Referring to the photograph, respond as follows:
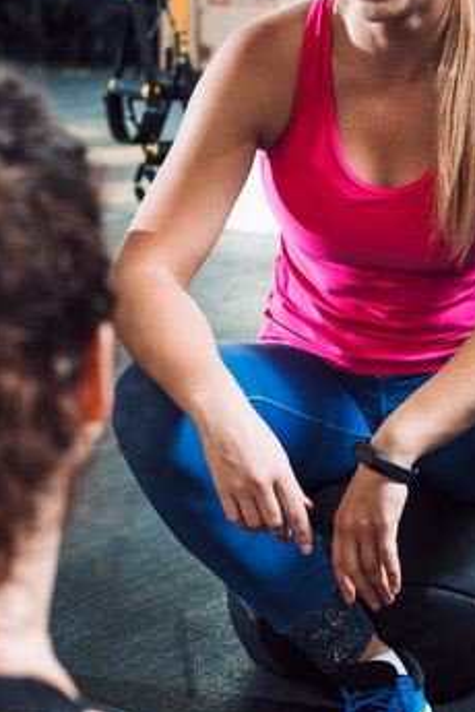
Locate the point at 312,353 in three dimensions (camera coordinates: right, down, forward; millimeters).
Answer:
(87, -2, 1952)

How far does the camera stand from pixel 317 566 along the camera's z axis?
1.84 metres

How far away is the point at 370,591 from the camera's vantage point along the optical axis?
5.47 ft

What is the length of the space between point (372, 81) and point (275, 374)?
13.9 inches

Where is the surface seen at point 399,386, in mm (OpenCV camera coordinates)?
(182, 35, 1902)

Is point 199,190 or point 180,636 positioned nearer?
point 199,190

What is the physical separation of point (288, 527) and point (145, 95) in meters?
2.70

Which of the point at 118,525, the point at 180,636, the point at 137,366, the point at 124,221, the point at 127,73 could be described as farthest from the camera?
the point at 127,73

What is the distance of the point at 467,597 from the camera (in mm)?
2016

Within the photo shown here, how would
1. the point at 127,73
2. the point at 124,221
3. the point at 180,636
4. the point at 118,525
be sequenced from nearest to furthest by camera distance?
the point at 180,636 < the point at 118,525 < the point at 124,221 < the point at 127,73

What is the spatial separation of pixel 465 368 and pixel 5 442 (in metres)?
1.05

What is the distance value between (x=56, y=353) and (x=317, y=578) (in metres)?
1.18

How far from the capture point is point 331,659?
6.31 feet

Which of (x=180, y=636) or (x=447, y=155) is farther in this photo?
(x=180, y=636)

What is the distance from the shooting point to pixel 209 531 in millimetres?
1792

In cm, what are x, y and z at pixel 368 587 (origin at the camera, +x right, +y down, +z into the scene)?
(13, 23, 167)

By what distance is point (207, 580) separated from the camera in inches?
96.3

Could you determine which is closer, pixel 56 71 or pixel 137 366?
pixel 137 366

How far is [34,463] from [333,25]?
133 centimetres

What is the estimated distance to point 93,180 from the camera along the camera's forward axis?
2.47 ft

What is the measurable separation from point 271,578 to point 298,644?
19 cm

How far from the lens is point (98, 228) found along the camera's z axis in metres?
0.75

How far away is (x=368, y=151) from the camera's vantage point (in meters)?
1.89
